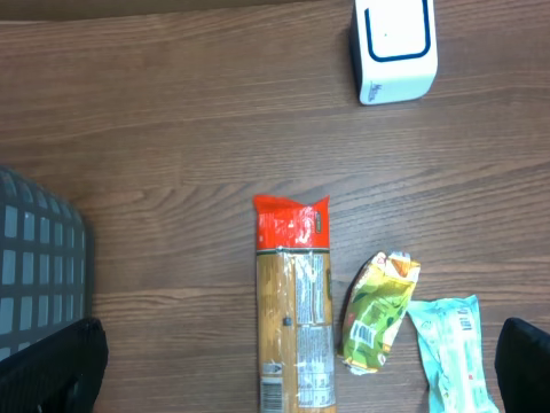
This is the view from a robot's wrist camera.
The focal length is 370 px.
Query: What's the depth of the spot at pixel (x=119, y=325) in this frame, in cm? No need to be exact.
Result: 45 cm from the camera.
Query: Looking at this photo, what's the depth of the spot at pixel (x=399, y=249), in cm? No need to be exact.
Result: Looks like 44 cm.
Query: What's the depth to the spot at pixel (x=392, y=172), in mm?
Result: 461 mm or so.
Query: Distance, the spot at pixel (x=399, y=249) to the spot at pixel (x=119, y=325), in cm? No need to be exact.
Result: 34 cm
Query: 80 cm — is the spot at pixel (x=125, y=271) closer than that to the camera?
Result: Yes
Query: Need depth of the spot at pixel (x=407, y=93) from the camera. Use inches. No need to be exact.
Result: The camera is 18 in from the spot at pixel (x=407, y=93).
